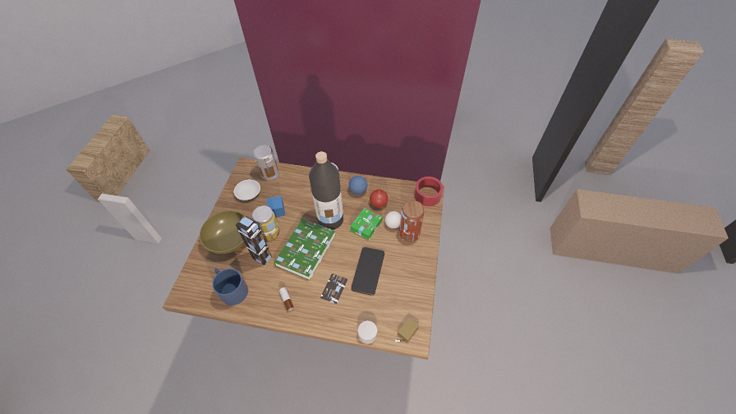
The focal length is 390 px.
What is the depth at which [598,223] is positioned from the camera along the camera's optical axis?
1916 mm

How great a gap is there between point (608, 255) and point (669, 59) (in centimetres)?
101.2

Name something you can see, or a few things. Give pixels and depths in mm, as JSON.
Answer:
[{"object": "phone", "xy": [368, 271], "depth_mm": 1204}, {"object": "bowl", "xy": [246, 190], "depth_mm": 1399}, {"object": "can", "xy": [266, 162], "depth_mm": 1349}, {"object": "ball", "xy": [393, 219], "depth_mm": 1262}]

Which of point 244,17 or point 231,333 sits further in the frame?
point 231,333

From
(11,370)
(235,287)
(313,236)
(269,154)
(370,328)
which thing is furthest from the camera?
(11,370)

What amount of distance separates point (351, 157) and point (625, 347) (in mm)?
1613

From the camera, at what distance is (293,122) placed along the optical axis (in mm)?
1724

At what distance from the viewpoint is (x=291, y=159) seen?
1.931 m

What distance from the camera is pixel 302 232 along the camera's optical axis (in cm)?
126.9

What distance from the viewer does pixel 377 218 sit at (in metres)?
1.296

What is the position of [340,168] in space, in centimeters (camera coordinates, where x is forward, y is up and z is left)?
(191.7, 18.7, 13.4)

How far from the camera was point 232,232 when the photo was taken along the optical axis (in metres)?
1.296

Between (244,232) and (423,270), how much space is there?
54.4 centimetres

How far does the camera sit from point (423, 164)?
70.32 inches

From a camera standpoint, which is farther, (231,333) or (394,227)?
(231,333)

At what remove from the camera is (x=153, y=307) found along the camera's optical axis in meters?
2.041

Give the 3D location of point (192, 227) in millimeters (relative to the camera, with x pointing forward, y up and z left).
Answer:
(2332, -120, 1043)

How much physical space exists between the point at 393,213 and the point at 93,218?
206.8 centimetres
